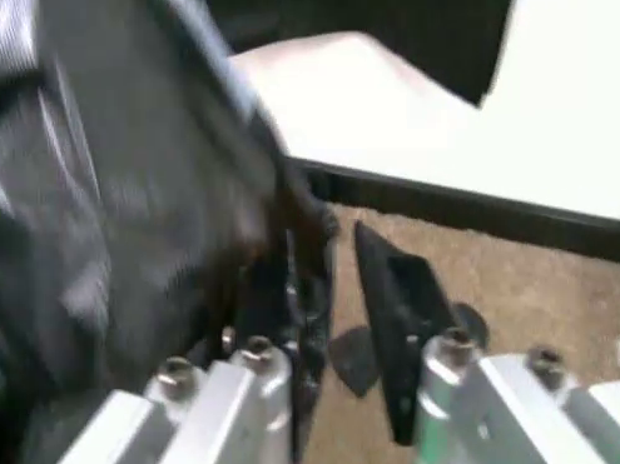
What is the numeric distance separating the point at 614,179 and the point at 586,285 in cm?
10.6

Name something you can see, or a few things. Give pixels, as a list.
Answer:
- garbage bag (74, 199)

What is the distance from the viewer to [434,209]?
21.50 inches

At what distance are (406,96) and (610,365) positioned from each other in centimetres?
31.6

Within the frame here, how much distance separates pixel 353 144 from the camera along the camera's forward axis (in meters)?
0.521

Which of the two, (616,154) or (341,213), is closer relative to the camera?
(616,154)

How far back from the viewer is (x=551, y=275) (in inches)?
20.23

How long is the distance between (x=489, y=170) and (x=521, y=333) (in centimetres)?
14.6

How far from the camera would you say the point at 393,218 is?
56.9 cm

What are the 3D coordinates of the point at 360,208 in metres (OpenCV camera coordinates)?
(0.068, -0.025, 0.580)

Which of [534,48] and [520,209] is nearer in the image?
[534,48]

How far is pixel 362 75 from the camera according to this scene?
45.6cm

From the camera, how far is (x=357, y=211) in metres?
0.575

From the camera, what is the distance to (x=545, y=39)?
0.380 metres

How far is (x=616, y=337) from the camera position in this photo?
478mm

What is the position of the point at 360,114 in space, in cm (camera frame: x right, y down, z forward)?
(5.7, -10.4, 49.0)

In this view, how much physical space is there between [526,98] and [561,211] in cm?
13.6
